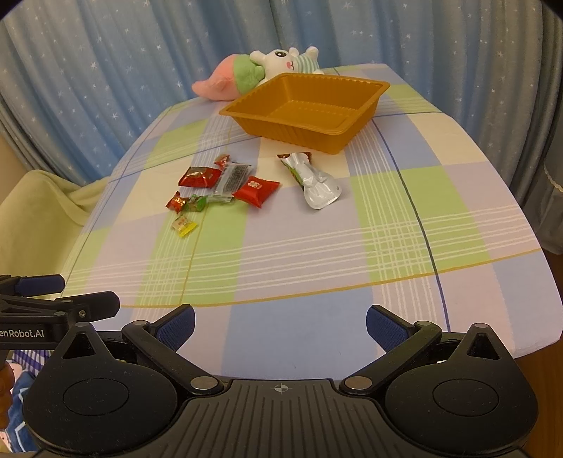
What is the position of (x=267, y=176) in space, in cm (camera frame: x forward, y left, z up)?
(40.8, 2.0, 10.6)

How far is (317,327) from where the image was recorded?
0.245 metres

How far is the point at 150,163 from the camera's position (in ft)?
1.838

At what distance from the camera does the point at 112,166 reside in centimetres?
112.6

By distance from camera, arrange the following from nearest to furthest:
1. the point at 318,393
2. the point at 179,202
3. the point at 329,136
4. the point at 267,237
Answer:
the point at 318,393 < the point at 267,237 < the point at 329,136 < the point at 179,202

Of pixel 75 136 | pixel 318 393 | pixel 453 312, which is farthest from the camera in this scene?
pixel 75 136

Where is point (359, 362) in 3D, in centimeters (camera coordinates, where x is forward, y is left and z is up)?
(21.4, -7.1, -10.7)

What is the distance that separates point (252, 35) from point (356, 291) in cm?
82.3

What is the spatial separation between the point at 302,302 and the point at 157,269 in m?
0.214

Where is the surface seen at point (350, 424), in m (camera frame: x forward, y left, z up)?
(0.043, -0.014, -0.037)

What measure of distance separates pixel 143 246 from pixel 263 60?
22.02 inches

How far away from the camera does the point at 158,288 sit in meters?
0.323

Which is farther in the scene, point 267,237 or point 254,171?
point 254,171

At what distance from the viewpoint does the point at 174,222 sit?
377mm

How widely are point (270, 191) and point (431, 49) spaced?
0.922m

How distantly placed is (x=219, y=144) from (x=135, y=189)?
0.210m

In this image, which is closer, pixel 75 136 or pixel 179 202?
pixel 179 202

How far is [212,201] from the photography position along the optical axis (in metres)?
0.395

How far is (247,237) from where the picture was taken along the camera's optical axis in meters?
0.339

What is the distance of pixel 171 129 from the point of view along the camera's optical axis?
66.4cm

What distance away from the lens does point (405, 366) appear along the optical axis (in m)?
0.063

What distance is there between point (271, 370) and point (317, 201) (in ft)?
0.695

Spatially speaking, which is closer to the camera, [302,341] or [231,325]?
[302,341]
